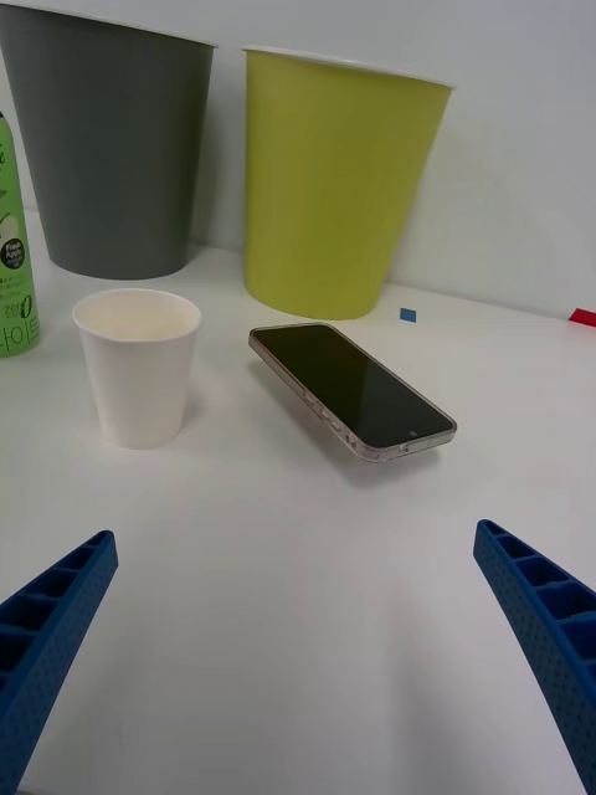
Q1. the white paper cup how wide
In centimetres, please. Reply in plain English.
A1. Around 5.9 centimetres across.

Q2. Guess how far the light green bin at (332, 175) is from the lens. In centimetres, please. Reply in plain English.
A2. Maybe 43.8 centimetres.

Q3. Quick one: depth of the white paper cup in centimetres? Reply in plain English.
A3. The camera is 26.2 centimetres from the white paper cup.

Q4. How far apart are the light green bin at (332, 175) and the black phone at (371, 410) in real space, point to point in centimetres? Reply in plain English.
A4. Somewhere around 24.2 centimetres.

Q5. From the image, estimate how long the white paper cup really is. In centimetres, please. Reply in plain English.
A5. It measures roughly 9.9 centimetres.

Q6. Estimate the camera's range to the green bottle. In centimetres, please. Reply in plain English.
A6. About 36.3 centimetres from the camera.

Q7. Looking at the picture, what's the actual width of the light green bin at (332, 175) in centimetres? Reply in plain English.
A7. The light green bin at (332, 175): about 16.9 centimetres.

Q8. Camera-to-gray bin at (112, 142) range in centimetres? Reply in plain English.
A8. 44.9 centimetres from the camera.

